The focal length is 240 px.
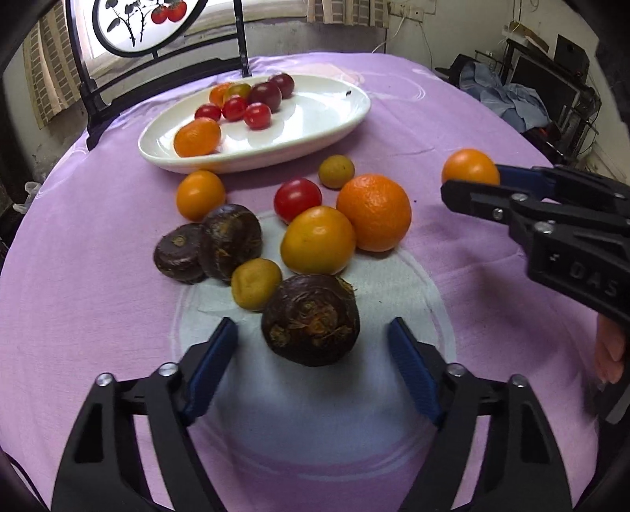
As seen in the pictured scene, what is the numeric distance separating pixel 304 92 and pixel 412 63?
0.404 metres

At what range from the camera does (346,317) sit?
10.0 cm

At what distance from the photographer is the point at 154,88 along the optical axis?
0.314 m

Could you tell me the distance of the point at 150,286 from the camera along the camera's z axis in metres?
0.134

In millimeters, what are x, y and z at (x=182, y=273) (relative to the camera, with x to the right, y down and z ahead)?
(-73, 8, 123)

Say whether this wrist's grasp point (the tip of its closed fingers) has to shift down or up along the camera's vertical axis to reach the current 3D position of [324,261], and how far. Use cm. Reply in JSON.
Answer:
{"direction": "up", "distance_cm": 3.4}

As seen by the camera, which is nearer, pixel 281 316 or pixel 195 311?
pixel 281 316

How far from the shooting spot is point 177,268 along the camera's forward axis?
12.1 cm

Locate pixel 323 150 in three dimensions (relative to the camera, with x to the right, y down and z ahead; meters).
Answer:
(0.011, -0.100, 0.207)

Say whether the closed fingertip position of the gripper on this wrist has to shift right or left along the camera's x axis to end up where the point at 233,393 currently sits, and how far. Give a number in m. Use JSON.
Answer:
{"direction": "left", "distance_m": 0.038}

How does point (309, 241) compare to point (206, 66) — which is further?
point (206, 66)

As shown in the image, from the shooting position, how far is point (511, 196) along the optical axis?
7.7cm

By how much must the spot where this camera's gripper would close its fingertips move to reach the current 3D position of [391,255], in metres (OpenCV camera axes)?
(0.050, -0.037, 0.015)

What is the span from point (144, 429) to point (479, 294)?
0.718ft

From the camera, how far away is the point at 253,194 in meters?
0.175

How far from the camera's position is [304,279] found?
104 mm

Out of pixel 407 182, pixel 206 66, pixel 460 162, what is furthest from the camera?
pixel 206 66

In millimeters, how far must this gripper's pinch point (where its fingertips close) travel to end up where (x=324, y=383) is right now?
35

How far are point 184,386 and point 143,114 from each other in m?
0.487

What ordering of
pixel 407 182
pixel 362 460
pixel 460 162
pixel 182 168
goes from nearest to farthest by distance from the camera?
pixel 362 460, pixel 460 162, pixel 182 168, pixel 407 182

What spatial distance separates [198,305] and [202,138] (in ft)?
0.457

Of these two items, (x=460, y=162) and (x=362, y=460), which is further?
(x=460, y=162)

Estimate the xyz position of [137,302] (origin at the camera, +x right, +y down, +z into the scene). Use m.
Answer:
(-0.115, 0.028, 0.128)

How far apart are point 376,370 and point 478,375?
0.062m

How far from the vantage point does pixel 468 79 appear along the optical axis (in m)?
0.670

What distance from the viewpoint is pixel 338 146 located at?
211mm

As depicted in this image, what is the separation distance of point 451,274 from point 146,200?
252mm
